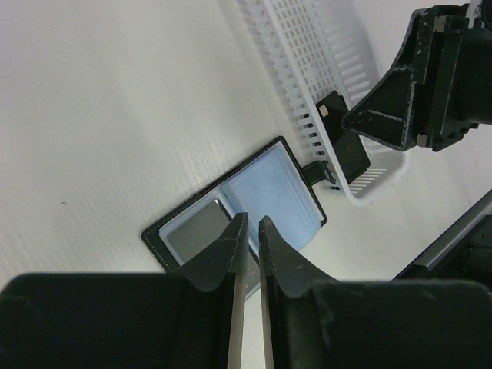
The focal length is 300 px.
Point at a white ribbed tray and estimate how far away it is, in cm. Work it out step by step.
Pixel: (313, 38)
Endpoints: (291, 108), (376, 71)
Span in the image = sqrt((376 - 291)^2 + (108 - 71)^2) = 93 px
Actual span: about 9.8 cm
Depth = focal length * actual span / span in the image = 300 * 9.8 / 93 = 31.6 cm
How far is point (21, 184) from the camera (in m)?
0.20
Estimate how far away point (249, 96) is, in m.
0.28
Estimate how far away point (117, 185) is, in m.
0.22
